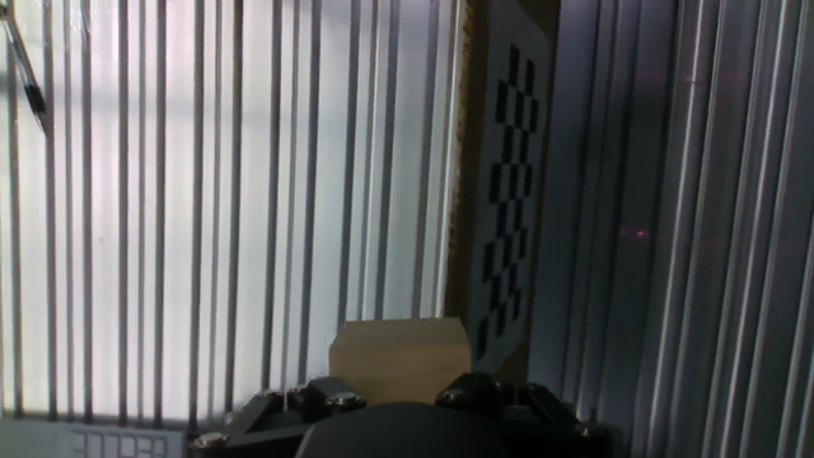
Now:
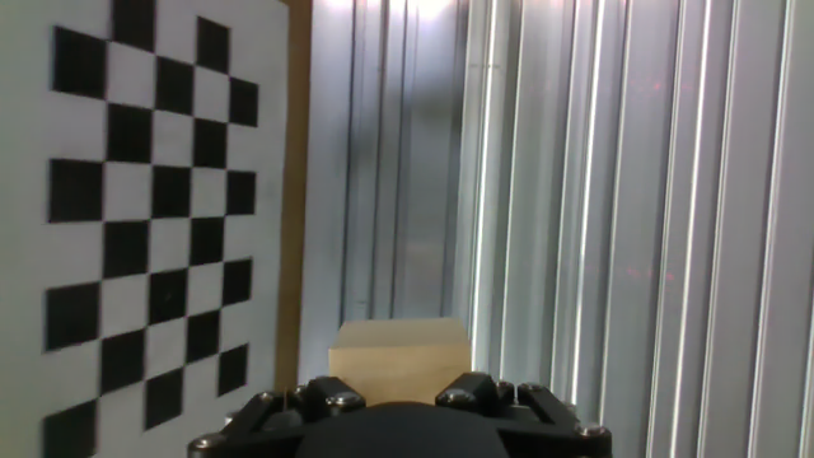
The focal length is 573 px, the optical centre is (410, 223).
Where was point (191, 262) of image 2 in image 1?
[513, 229]
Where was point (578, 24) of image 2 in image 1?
[762, 53]
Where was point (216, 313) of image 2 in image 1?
[516, 264]
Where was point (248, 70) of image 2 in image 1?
[537, 92]
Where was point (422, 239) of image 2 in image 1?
[634, 214]
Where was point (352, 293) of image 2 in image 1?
[578, 253]
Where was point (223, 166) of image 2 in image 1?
[525, 162]
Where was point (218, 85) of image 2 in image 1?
[528, 105]
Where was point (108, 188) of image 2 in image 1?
[500, 181]
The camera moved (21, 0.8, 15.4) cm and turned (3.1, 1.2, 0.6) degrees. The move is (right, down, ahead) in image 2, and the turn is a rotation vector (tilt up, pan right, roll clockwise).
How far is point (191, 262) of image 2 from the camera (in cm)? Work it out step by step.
Same point in image 1: (513, 229)
Lens distortion: small
With the camera's turn undone = (513, 229) rotated by (-3.1, -1.2, -0.6) degrees = (501, 259)
Disparity in x = 501 - 191 = 310 px
Pixels from centre = 501 - 410 = 91 px
Depth = (focal length × move right - pixels from centre × move ahead) / disparity = (573 × 21 - 91 × 15.4) / 310 = (12033 - 1401.4) / 310 = 10631.6 / 310 = 34.3 cm
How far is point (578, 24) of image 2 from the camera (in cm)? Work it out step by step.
Same point in image 1: (762, 53)
Lens distortion: small
With the camera's turn undone = (762, 53) rotated by (-3.1, -1.2, -0.6) degrees = (739, 85)
Disparity in x = 739 - 578 = 161 px
Pixels from centre = 739 - 410 = 329 px
Depth = (focal length × move right - pixels from centre × move ahead) / disparity = (573 × 21 - 329 × 15.4) / 161 = (12033 - 5066.6) / 161 = 6966.4 / 161 = 43.3 cm
